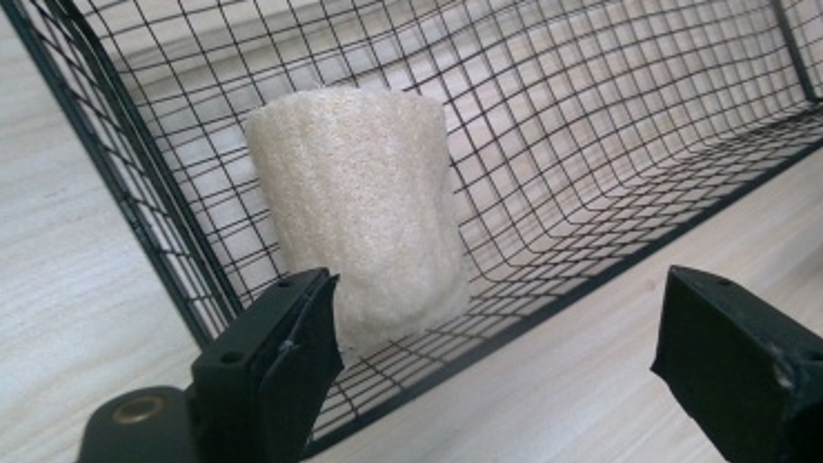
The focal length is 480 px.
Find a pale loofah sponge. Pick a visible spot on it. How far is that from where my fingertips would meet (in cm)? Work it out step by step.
Where the fingertips would meet: at (493, 299), depth: about 11.4 cm
Pale loofah sponge: at (348, 145), depth: about 13.6 cm
Forward = object depth - fingertip depth = 13.6 - 11.4 = 2.2 cm
Right of the fingertips: about -3.9 cm
Down from the fingertips: about -4.2 cm
Total distance = sqrt(forward^2 + right^2 + down^2) = sqrt(2.2^2 + (-3.9)^2 + (-4.2)^2) = 6.1 cm
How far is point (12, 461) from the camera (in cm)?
15.8
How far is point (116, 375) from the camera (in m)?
0.169
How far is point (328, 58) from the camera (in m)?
0.201
